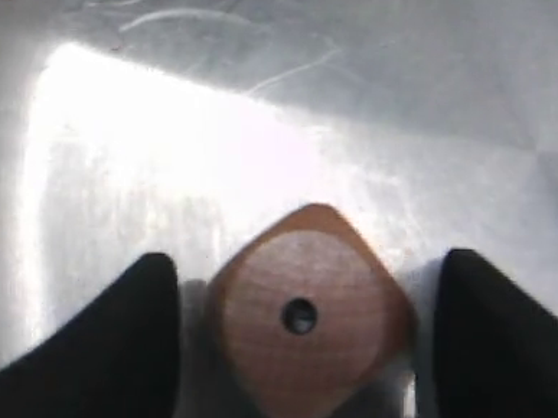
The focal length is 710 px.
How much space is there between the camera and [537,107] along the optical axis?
5.47 inches

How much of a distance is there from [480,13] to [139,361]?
0.319 ft

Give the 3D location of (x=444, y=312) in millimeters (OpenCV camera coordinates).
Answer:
(26, 16, 115)

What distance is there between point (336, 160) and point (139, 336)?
0.059 meters

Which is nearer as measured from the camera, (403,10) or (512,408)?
(512,408)

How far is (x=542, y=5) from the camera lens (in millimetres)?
142

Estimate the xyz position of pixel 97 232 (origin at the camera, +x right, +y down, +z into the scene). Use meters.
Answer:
(-0.035, 0.004, 0.140)

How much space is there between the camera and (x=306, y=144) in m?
0.140

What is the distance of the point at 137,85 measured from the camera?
144 millimetres

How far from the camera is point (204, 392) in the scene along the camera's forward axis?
13.6cm

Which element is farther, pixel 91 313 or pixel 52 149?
pixel 52 149

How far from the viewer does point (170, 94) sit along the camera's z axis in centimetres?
14.3

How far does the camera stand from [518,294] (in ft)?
0.330

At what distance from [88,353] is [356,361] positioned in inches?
1.95

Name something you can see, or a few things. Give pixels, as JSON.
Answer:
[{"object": "die", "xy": [309, 317]}]

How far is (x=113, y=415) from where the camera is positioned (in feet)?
0.276

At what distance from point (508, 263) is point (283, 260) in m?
0.044

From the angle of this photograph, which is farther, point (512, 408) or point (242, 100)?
point (242, 100)
